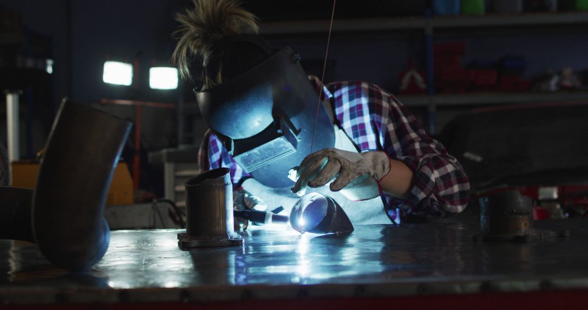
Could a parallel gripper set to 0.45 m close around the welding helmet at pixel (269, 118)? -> Yes
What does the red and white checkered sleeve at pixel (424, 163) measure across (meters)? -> 0.18 m
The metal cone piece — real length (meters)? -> 0.13 m
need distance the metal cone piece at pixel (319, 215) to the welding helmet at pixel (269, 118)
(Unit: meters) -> 0.30 m
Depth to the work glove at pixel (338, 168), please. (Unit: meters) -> 1.87 m
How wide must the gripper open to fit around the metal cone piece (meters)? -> 0.08 m
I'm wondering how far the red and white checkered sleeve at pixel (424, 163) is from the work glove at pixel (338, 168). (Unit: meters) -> 0.30 m
